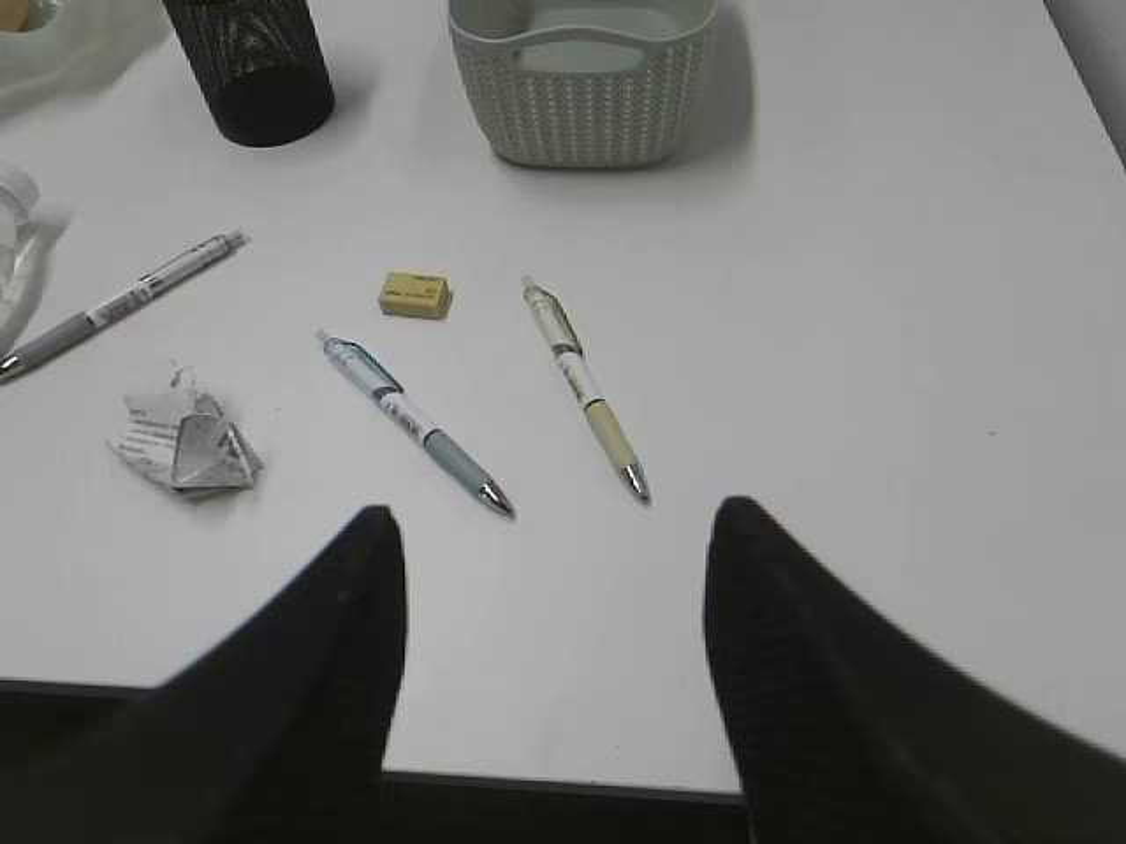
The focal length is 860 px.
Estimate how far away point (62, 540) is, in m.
0.38
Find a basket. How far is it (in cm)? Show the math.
Pixel: (581, 78)
Endpoints: (463, 85), (706, 85)
Size in the image = 706 - 463 = 243 px
Physical size ≈ 13.4 cm
Distance from the camera = focal length × physical size / size in the image = 860 × 13.4 / 243 = 47.4 cm
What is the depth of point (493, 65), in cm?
45.6
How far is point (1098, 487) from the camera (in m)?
0.37
